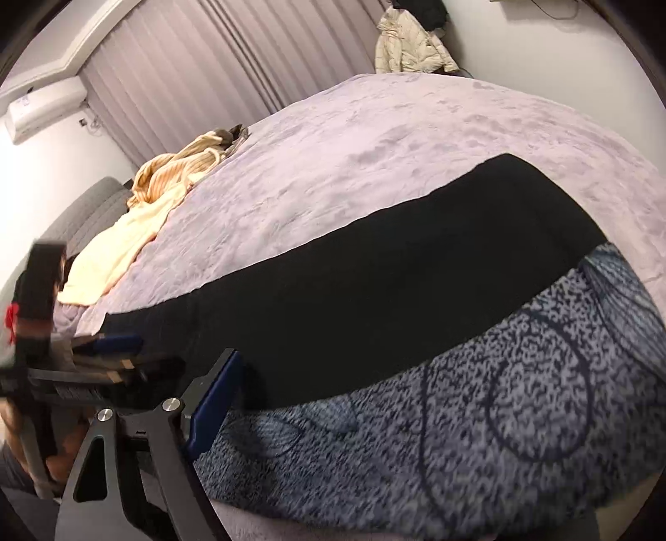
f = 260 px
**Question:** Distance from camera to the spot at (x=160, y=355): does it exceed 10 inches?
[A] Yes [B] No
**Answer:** [B] No

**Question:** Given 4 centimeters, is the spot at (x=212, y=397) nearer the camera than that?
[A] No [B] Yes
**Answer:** [A] No

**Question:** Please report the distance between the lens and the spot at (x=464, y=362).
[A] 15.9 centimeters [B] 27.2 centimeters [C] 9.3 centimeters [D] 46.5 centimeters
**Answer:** [C] 9.3 centimeters

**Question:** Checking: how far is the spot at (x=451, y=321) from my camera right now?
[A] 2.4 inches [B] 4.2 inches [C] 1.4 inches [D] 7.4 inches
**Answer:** [B] 4.2 inches

